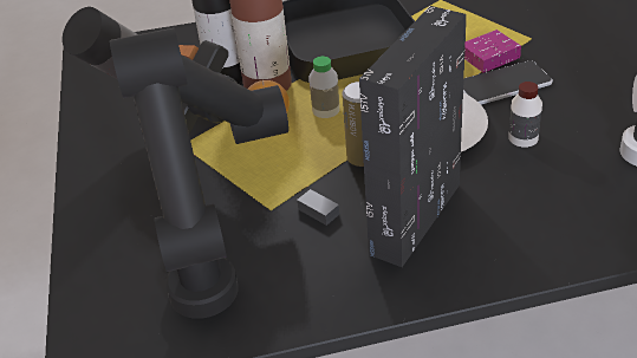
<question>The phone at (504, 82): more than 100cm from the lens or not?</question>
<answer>yes</answer>
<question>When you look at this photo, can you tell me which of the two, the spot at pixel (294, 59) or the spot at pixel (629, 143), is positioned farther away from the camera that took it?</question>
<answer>the spot at pixel (294, 59)</answer>
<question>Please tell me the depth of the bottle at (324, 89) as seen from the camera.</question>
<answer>139cm</answer>
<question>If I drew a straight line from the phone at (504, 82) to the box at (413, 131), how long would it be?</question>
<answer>48cm</answer>
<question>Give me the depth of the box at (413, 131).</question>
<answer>104cm</answer>
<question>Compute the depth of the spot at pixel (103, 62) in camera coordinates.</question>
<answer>124cm</answer>
